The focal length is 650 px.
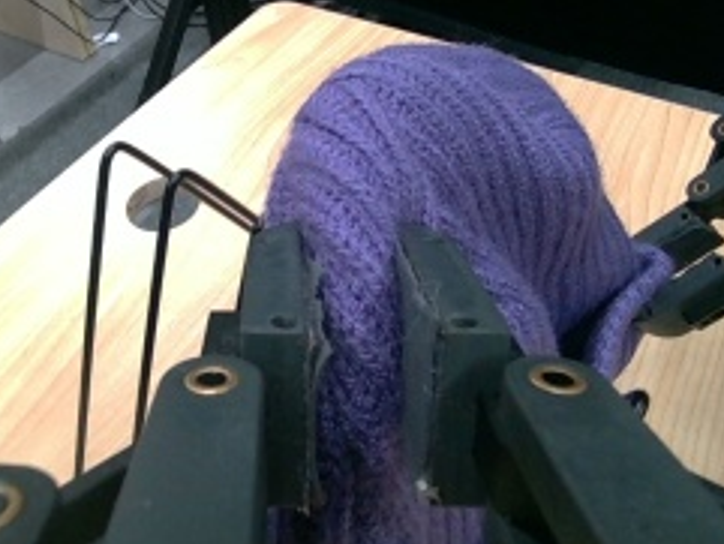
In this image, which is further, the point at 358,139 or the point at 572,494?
the point at 358,139

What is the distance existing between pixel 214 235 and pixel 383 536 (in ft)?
1.21

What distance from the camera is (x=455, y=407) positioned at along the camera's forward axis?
0.271 feet

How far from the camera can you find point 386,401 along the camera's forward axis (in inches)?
3.67

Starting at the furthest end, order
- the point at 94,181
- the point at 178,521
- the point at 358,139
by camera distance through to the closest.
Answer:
the point at 94,181 → the point at 358,139 → the point at 178,521

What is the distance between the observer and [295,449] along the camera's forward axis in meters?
0.08

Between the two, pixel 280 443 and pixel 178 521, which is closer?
pixel 178 521

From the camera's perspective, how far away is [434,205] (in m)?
0.12

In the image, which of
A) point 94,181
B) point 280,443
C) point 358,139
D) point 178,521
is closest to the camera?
point 178,521

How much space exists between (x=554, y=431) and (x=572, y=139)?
0.356 ft

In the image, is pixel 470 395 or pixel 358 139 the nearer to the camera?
pixel 470 395

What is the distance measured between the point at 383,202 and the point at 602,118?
399 millimetres

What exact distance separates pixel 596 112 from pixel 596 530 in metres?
0.46

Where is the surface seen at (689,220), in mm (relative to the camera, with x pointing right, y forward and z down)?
(116, 248, -19)

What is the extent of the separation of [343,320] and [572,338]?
0.11 m

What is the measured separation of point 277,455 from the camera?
0.264 feet

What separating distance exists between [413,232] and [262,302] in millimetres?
33

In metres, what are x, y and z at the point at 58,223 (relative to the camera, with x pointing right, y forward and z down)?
(-0.201, 0.410, -0.032)

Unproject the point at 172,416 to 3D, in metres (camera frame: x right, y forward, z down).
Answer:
(-0.019, 0.064, 0.014)

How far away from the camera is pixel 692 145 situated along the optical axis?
43.9 cm

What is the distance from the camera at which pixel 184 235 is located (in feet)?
1.47

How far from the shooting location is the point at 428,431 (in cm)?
8.5

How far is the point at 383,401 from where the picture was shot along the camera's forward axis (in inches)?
3.66
